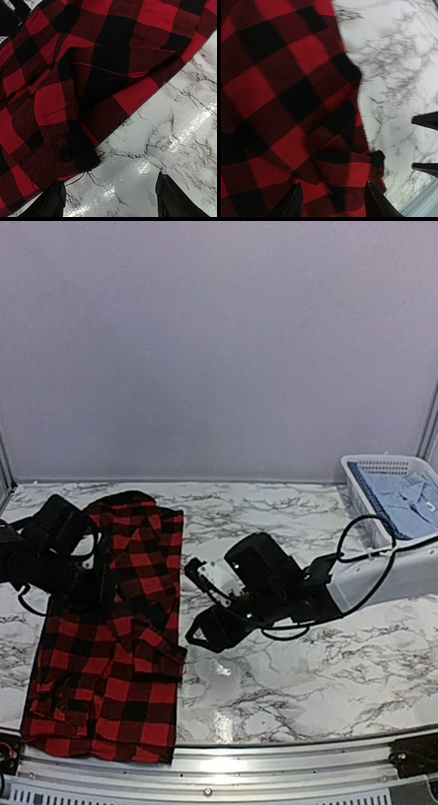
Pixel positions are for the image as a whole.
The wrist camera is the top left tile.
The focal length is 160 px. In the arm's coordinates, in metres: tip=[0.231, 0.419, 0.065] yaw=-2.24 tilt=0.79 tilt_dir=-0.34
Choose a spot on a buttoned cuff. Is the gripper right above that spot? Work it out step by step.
Buttoned cuff: at (65, 154)
Going straight down, the gripper lands at: (124, 176)
Offset right in the image: about -0.050 m
Offset up in the image: about 0.021 m
Image right, in the arm's axes = (cos(yaw), sin(yaw)) = (cos(-2.24), sin(-2.24)) = (-0.620, -0.784)
Image up, in the arm's axes = (-sin(yaw), cos(yaw)) = (0.784, -0.620)
Move = offset right * image right + offset up * image up = -0.050 * (-0.620, -0.784) + 0.021 * (0.784, -0.620) = (0.047, 0.026) m
Target = tip + move = (0.231, 0.419) + (0.047, 0.026) = (0.278, 0.445) m
Length of the move = sqrt(0.047^2 + 0.026^2) = 0.054 m
Lined up (within 0.02 m)? 0.054 >= 0.02, so no
